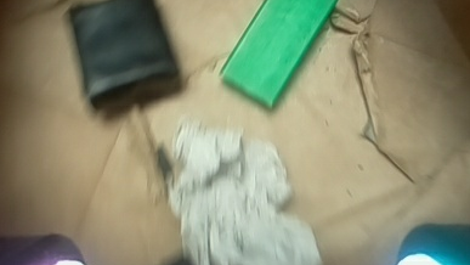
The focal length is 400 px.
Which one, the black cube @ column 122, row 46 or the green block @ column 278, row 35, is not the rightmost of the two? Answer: The black cube.
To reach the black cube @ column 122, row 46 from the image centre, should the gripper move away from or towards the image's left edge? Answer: Towards.
